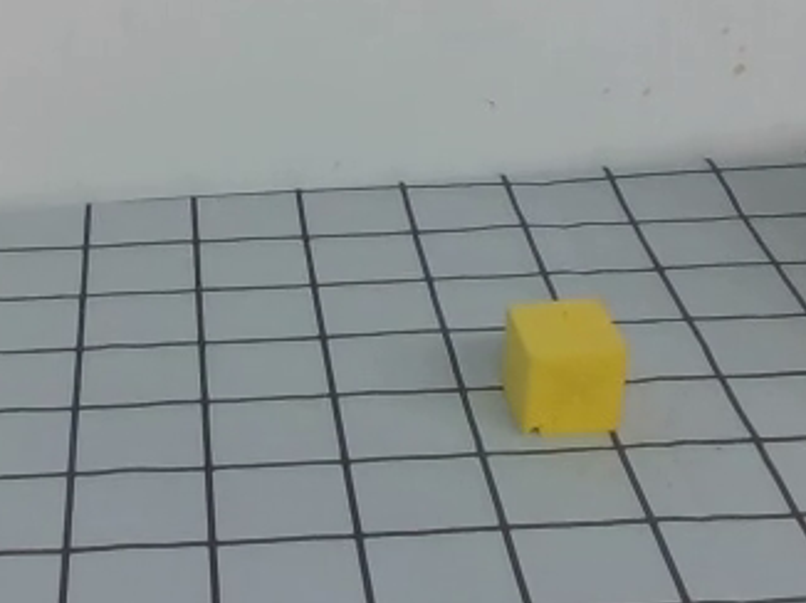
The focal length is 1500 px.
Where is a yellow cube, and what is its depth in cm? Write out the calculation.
Pixel: (567, 354)
Edge pixels: (564, 302), (564, 433)
Apparent size = 433 − 302 = 131 px
True size ≈ 4.5 cm
Depth = focal length × true size ÷ apparent size = 1500 × 4.5 ÷ 131 = 51.5 cm
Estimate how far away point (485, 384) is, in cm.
53.7
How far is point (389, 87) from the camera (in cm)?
63.8
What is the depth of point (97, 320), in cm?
58.0
